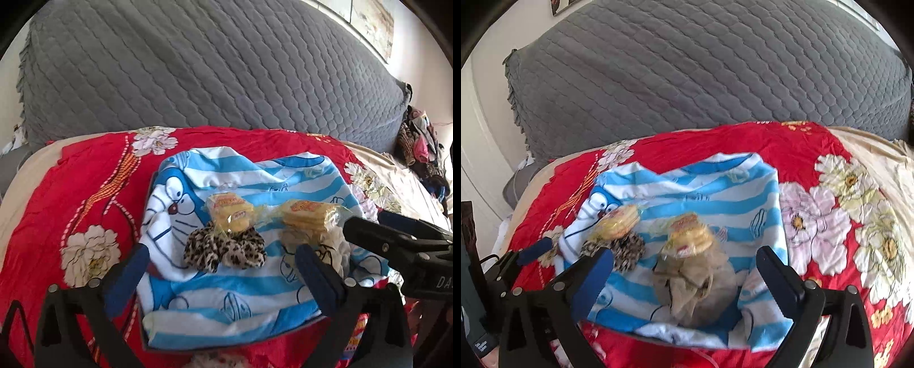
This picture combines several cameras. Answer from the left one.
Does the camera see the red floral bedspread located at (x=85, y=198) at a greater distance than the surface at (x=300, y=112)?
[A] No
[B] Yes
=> [A] No
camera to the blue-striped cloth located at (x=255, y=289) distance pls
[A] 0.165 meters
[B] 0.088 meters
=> [A] 0.165 meters
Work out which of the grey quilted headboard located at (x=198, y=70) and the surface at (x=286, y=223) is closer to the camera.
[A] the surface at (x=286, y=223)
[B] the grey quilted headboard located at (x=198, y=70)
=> [A] the surface at (x=286, y=223)
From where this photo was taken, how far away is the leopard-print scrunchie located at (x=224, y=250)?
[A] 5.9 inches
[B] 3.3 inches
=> [A] 5.9 inches
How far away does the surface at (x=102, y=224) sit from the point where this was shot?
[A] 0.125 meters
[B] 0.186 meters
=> [B] 0.186 meters
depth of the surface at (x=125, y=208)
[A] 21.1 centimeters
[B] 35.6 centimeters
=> [A] 21.1 centimeters
